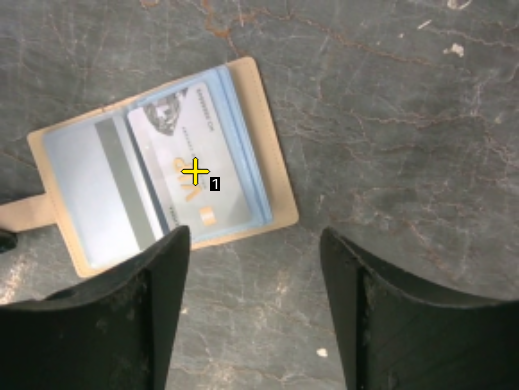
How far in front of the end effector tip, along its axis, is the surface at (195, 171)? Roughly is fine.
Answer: roughly 60 mm
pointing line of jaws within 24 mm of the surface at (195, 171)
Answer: no
